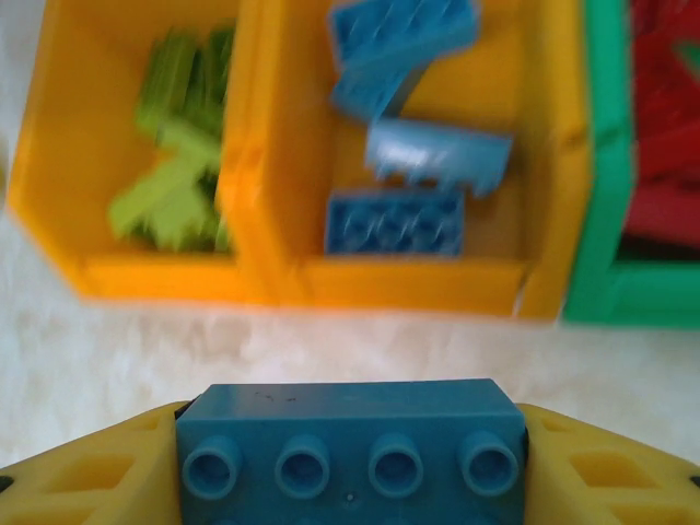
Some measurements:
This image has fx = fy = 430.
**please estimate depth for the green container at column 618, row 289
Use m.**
Somewhere near 0.153 metres.

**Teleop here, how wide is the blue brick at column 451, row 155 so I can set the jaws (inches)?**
0.9 inches, roughly.

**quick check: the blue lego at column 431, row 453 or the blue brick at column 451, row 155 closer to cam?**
That would be the blue lego.

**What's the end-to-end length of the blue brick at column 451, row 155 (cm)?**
Around 6.1 centimetres long.

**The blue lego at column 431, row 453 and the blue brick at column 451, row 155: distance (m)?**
approx 0.144 metres

